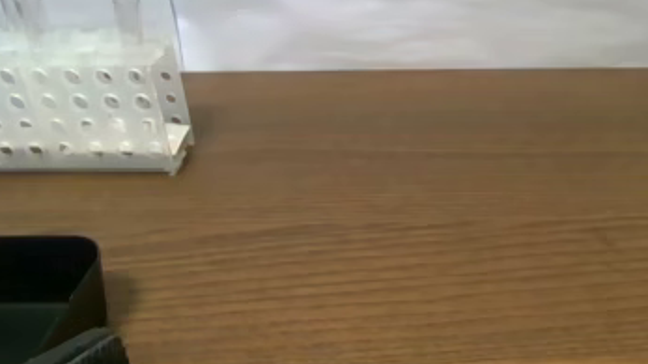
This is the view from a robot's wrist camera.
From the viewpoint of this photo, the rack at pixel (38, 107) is 463 mm away.
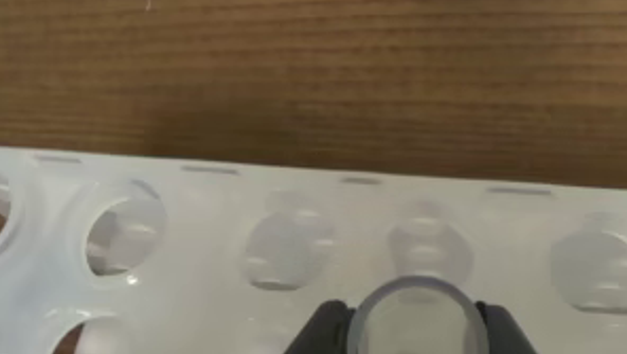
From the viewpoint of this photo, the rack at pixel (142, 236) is 141 mm away.
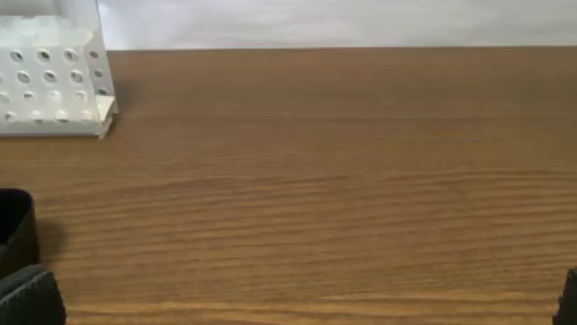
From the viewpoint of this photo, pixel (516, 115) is 485 mm away.
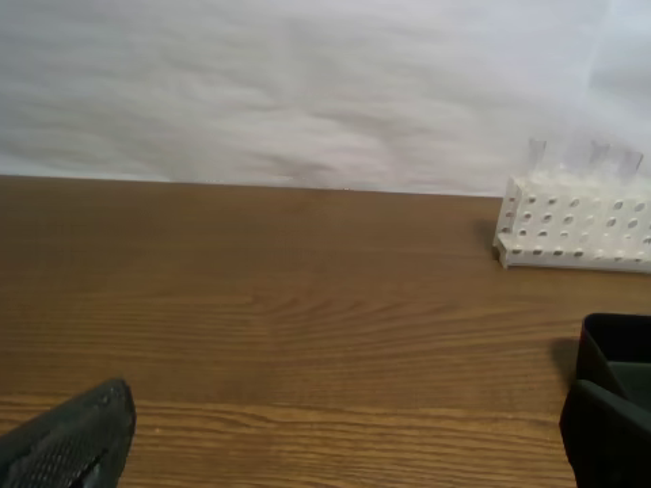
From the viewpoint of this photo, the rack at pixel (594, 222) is 427 mm away.
